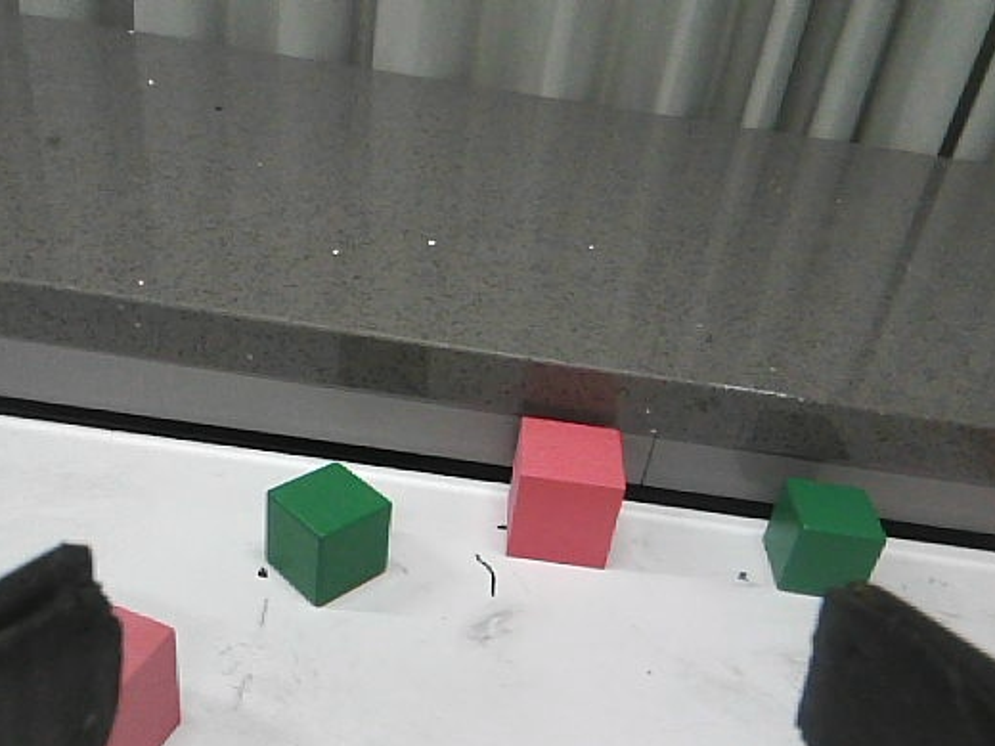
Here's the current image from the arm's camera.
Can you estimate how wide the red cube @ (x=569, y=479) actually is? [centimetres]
My estimate is 6.0cm.

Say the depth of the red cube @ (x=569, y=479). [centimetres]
51.2cm, roughly.

